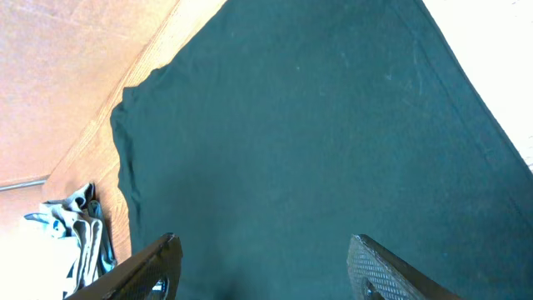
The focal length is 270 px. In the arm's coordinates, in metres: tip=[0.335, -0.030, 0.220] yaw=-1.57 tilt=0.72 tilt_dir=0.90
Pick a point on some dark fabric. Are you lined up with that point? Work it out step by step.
Dark fabric: pixel (310, 134)
Where the gripper would land if it went straight down: (388, 181)
Gap right in the image ≈ -0.092 m
Gap up in the image ≈ 0.051 m
Image right, in the arm's axes = (cos(yaw), sin(yaw)) = (cos(-1.57), sin(-1.57)) = (0.001, -1.000)
Image up, in the arm's axes = (-sin(yaw), cos(yaw)) = (1.000, 0.001)
Move = gap right · image right + gap up · image up = -0.092 · (0.001, -1.000) + 0.051 · (1.000, 0.001) = (0.051, 0.092) m
Target = tip + move = (0.335, -0.030) + (0.051, 0.092) = (0.386, 0.062) m
Distance to move = √(0.051² + 0.092²) = 0.105 m
Lined up (within 0.02 m)? 0.105 ≥ 0.02, so no
